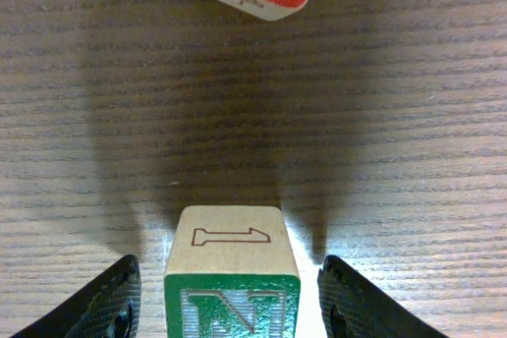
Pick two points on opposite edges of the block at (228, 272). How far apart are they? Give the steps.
True size ~ 2.8 cm
Edge pixels: (165, 272), (297, 272)
Size in pixels = 297 - 165 = 132 px
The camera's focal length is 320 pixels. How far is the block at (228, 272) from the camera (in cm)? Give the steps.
Depth = focal length * true size / size in pixels = 320 * 2.8 / 132 = 6.8 cm
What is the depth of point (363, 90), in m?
0.083
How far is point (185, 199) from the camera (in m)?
0.095
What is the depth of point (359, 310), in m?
0.067
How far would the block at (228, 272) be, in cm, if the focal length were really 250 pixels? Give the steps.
Depth = focal length * true size / size in pixels = 250 * 2.8 / 132 = 5.3 cm
